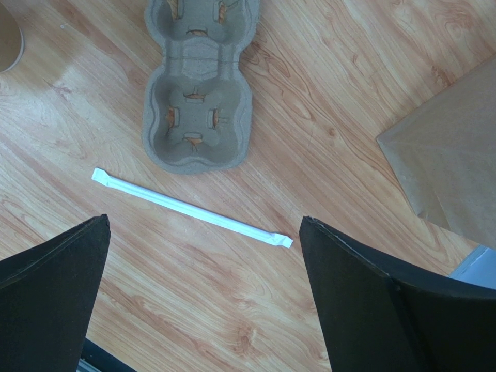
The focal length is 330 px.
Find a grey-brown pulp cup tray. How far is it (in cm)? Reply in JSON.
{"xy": [199, 101], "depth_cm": 34.8}
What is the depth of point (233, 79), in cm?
31.3
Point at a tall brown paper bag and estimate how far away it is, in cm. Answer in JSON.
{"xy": [477, 155], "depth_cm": 26.7}
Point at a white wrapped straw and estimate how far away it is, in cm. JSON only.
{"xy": [189, 207], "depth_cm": 37.1}
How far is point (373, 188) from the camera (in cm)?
40.2
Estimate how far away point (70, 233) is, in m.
0.120
